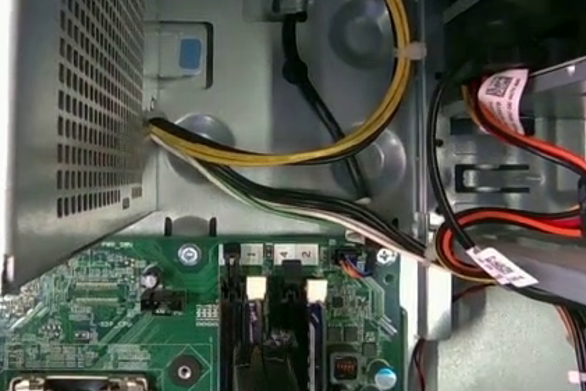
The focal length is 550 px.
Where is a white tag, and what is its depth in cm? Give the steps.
Location: (500, 92)
Edge pixels: (477, 98), (519, 101)
Apparent size = √((519 − 477)² + (101 − 98)²) = 42 px
Real size ≈ 1.2 cm
Depth = focal length × real size / apparent size = 550 × 1.2 / 42 = 15.7 cm
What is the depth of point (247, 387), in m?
0.132
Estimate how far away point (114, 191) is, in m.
0.131
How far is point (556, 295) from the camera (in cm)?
13.2
